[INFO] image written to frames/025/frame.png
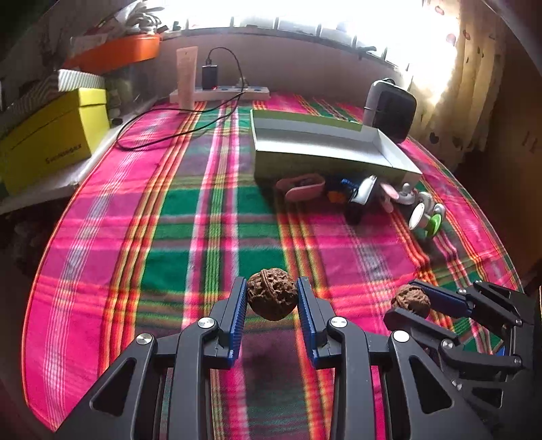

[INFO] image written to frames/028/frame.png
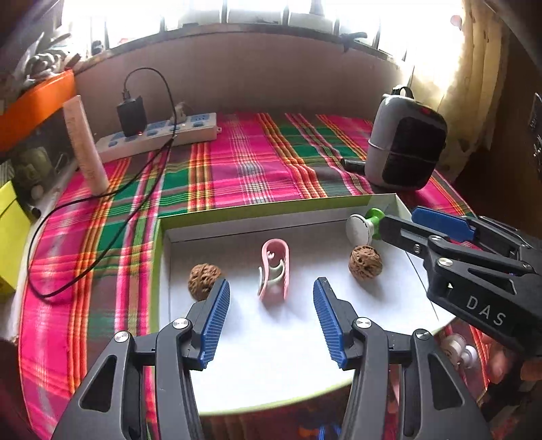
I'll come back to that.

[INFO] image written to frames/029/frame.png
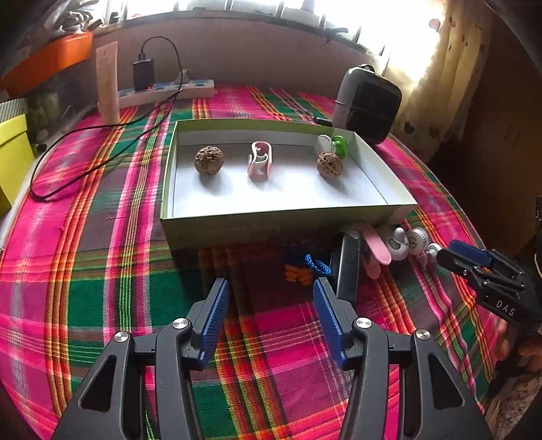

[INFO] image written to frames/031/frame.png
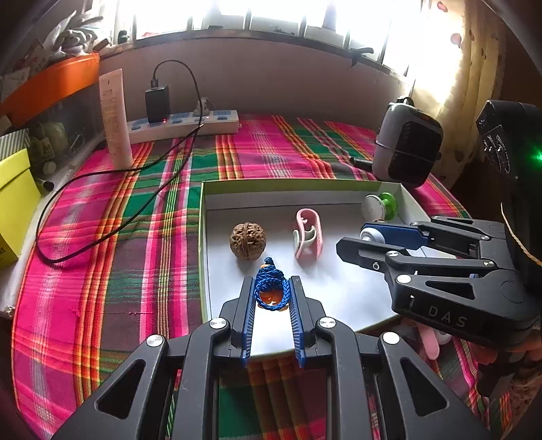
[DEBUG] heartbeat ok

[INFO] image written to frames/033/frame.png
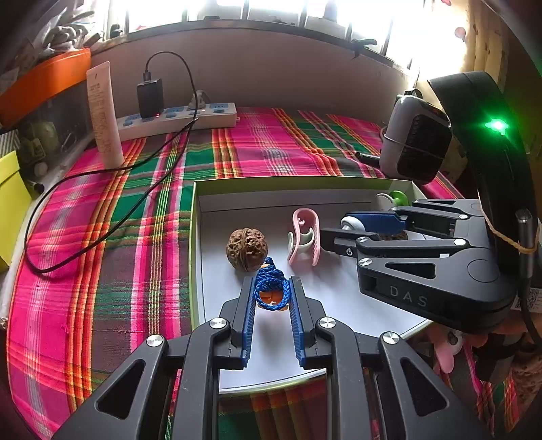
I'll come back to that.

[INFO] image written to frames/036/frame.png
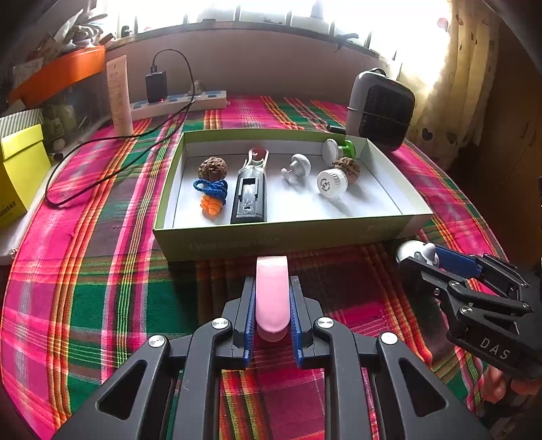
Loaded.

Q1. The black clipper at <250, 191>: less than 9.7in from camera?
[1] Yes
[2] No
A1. [1] Yes

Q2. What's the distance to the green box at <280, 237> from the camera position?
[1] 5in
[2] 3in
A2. [1] 5in

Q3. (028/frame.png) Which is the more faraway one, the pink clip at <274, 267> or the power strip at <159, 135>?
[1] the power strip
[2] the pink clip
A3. [1] the power strip

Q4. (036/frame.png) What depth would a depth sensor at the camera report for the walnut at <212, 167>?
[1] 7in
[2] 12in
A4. [1] 7in

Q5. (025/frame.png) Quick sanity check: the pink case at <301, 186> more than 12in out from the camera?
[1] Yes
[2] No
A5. [2] No

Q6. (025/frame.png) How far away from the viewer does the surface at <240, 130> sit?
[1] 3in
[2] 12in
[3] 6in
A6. [2] 12in

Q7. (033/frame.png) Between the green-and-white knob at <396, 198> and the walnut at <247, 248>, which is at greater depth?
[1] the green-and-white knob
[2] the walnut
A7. [1] the green-and-white knob

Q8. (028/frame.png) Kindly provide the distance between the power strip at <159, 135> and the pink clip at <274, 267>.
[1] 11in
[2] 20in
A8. [1] 11in

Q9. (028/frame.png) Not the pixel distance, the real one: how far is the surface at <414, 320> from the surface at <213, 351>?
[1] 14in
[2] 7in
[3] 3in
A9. [2] 7in

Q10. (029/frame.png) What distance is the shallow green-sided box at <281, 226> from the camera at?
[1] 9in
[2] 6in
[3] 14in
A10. [2] 6in

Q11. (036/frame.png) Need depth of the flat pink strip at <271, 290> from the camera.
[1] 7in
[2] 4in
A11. [2] 4in

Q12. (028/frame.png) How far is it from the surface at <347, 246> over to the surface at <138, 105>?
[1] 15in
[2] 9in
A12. [1] 15in

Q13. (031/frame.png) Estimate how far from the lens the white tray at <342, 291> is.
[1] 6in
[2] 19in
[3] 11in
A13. [1] 6in

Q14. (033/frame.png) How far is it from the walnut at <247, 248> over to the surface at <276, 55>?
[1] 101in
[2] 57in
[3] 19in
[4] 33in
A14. [3] 19in

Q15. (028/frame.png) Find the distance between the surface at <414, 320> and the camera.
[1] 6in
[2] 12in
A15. [1] 6in

